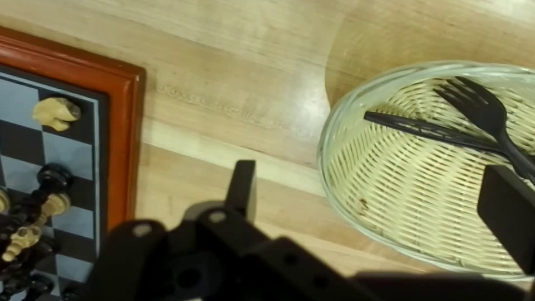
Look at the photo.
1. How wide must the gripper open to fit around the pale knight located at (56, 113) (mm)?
32 millimeters
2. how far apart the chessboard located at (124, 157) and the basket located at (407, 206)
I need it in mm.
231 millimeters
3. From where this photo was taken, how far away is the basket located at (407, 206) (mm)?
319 millimeters
